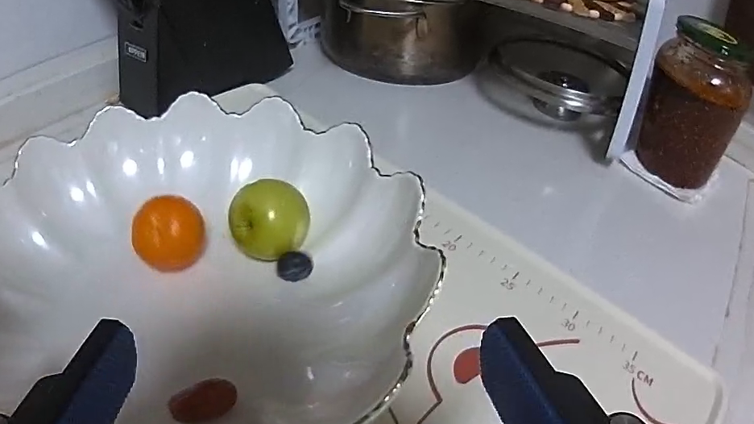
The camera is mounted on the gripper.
### If the image is split into two equal columns numbered 0 and 1 from the right, which holds the small dark wrinkly berry-looking fruit at (212, 397), column 0 or column 1?
column 1

### If a level laser beam moves downward across the image from its top, which of the small dark wrinkly berry-looking fruit at (212, 397) or the green fruit at (270, 211) does it cross first?
the green fruit

